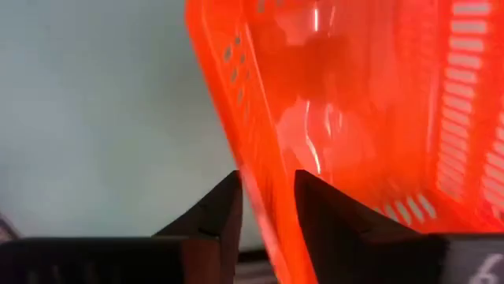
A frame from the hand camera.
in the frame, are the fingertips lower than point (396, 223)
No.

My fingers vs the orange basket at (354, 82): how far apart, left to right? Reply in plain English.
The lateral shift required before the jaws line up with the orange basket at (354, 82) is 41 millimetres right.

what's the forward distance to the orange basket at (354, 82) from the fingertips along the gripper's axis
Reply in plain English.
Moving straight along its axis, the tool tip reaches the level of the orange basket at (354, 82) after 34 millimetres.

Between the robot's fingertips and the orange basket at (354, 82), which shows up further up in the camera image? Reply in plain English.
In the camera image, the orange basket at (354, 82) appears further up.

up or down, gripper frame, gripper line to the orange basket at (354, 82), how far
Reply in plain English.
The TCP, moving up or down in the tool frame to center on the orange basket at (354, 82), needs to go 38 millimetres up.

